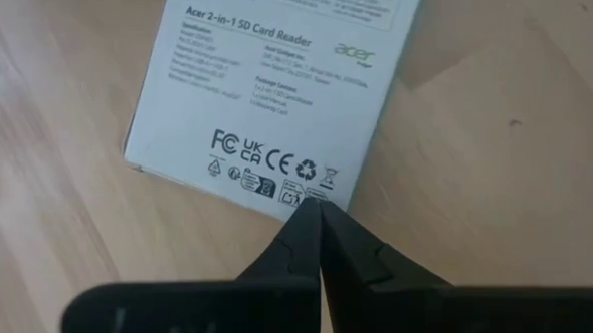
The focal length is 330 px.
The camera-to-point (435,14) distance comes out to 10 cm.
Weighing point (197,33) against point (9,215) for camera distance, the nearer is point (197,33).
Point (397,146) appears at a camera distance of 11 cm.
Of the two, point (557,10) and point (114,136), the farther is point (114,136).
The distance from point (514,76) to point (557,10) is 2 cm.
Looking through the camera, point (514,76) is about 10 cm away.
